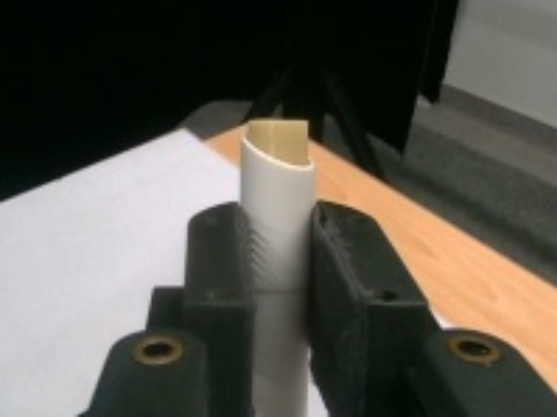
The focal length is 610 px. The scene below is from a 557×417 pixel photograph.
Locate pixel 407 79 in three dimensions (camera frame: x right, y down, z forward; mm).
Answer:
(280, -283, 1377)

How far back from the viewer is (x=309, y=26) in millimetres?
1442

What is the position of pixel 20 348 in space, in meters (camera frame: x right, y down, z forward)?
(-0.155, 0.084, 0.353)

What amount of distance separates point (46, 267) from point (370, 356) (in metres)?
0.375

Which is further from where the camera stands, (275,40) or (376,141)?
(376,141)

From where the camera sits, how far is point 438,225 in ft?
1.588

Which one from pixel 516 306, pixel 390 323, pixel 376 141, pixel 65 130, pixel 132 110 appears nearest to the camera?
pixel 390 323

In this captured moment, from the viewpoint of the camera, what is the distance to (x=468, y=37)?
177.8 centimetres

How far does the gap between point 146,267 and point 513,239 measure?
1.227 m

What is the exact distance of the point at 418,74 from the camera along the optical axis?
1.356m

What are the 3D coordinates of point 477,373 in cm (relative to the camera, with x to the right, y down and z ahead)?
(2.1, 1.8, 6.7)

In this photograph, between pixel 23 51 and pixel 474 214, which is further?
pixel 474 214

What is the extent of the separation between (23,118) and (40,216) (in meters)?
0.435

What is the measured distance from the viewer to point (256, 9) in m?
1.281

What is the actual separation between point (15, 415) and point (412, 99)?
1212mm

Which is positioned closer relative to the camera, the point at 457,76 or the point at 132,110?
the point at 132,110

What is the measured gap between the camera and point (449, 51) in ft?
6.031

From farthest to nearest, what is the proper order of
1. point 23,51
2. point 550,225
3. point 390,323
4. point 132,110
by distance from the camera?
point 550,225 > point 132,110 > point 23,51 > point 390,323

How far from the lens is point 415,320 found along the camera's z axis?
7.5 centimetres

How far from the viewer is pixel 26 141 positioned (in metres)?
0.840

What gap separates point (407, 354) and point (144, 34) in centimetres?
100.2

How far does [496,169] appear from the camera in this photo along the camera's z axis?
5.504 feet

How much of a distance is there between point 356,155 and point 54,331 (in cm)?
117.4
